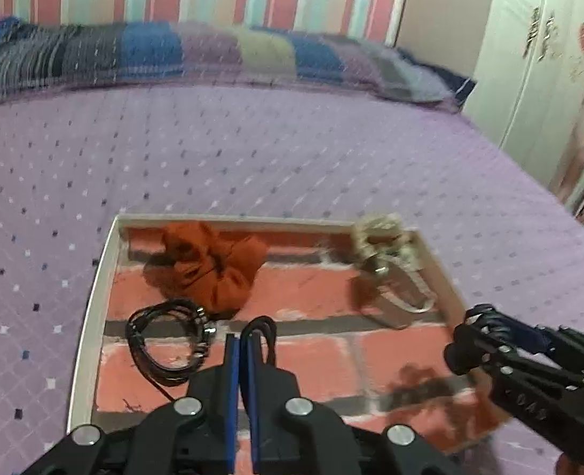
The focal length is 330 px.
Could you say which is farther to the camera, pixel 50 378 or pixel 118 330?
pixel 118 330

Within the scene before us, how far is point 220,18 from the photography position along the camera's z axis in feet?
3.972

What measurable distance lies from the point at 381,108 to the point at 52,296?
37.72 inches

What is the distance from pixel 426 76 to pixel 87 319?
1.425 metres

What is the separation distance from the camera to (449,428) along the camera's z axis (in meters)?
0.218

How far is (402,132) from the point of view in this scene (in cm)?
77.6

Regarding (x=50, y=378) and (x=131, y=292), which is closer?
(x=50, y=378)

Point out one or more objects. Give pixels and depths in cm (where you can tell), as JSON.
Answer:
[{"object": "black hair tie", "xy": [260, 329]}, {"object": "scrunchie", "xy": [208, 264], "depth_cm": 25.7}, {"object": "black bracelet", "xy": [168, 341]}, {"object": "tray", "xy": [95, 302], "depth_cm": 20.5}]

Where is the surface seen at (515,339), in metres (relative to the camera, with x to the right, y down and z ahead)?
(0.174, 0.072, 0.199)

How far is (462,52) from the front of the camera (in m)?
1.132

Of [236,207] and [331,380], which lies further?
[236,207]

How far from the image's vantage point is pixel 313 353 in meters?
0.252

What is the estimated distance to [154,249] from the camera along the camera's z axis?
0.966 feet

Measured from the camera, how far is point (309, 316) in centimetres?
28.0

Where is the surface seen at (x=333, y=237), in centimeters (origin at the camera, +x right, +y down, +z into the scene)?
(4.4, 0.0, 34.7)

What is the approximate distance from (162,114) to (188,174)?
254mm

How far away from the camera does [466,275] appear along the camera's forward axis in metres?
0.384

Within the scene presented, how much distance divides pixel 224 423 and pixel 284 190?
0.373 meters
